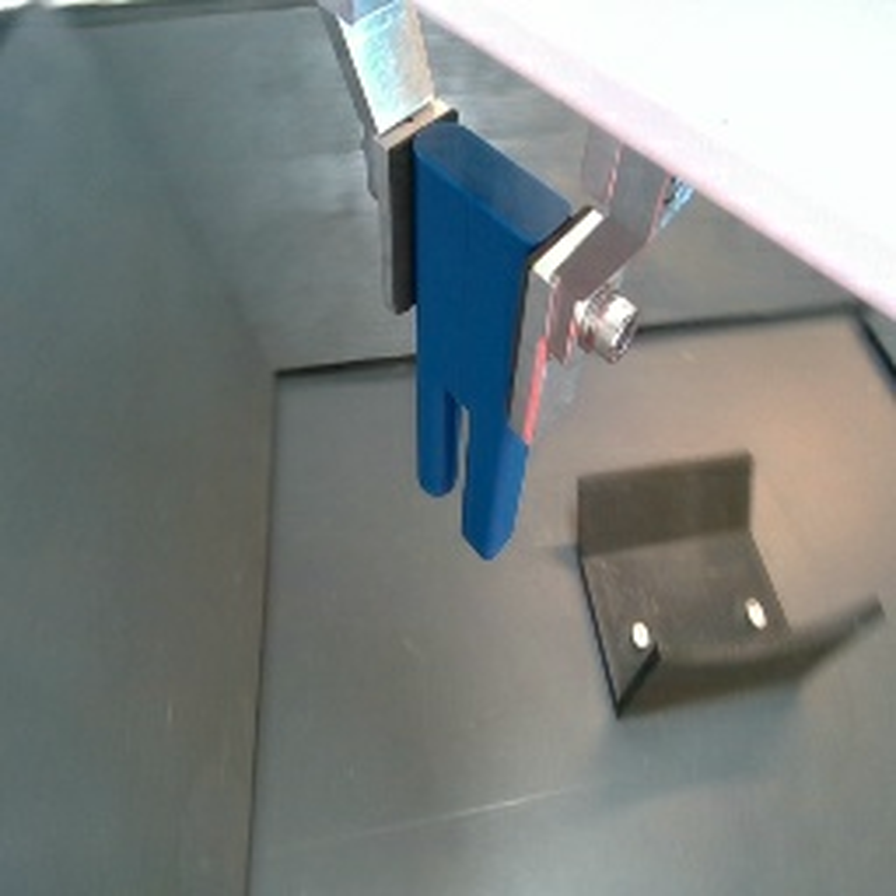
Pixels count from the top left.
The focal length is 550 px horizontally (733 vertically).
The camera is 32.6 centimeters above the table.
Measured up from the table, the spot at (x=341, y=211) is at 7.0 centimeters.
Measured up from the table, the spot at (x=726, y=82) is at 29.3 centimeters.
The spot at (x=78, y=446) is 9.6 centimeters above the table.
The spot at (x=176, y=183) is 8.8 centimeters above the table.
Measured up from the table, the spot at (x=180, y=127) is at 10.7 centimeters.
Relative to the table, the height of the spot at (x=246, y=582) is 1.8 centimeters.
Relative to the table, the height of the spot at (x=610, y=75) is 28.9 centimeters.
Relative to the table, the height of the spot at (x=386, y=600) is 0.0 centimeters.
